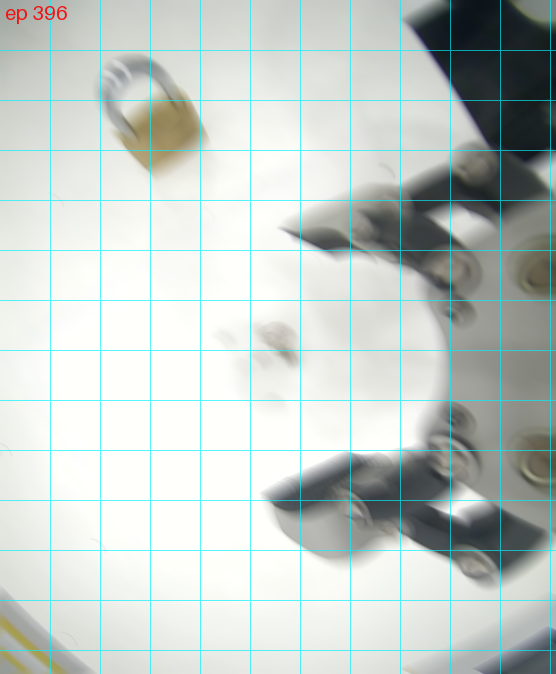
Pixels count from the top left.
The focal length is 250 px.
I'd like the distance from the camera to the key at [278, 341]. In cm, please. 17.2 cm
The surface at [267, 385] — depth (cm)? 18.3 cm
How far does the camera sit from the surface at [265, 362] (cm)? 18.0 cm
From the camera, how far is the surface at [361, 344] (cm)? 17.8 cm
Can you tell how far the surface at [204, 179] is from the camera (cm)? 16.5 cm
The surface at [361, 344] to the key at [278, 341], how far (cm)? 5.9 cm
